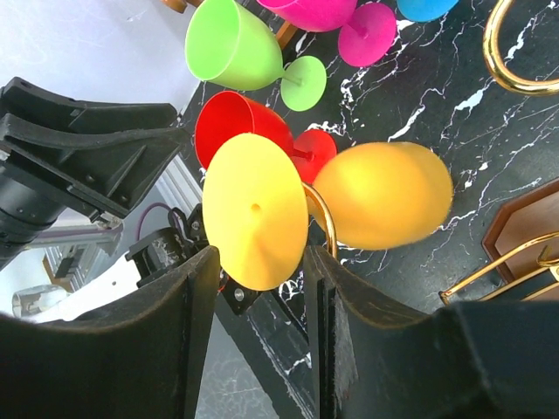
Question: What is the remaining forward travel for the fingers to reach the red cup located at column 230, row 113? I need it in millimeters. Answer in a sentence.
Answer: Looking down the gripper's axis, the fingertips are behind the red cup located at column 230, row 113 by 233 millimeters.

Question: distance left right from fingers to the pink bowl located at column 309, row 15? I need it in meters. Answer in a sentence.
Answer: The off-center distance of the pink bowl located at column 309, row 15 from the gripper centerline is 0.038 meters to the right.

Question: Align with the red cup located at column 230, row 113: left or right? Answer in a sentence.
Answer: The side of the gripper that the red cup located at column 230, row 113 is on is the left.

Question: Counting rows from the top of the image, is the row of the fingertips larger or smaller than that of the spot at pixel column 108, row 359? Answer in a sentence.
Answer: The row number is smaller for the fingertips.

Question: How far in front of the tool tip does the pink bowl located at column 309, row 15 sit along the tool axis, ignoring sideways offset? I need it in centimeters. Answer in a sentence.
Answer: In the pointing direction, the distance still to close between the jaws and the pink bowl located at column 309, row 15 is 24.3 centimeters.

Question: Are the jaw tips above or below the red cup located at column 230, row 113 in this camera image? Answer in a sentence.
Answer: The jaw tips appear below the red cup located at column 230, row 113 in the camera image.

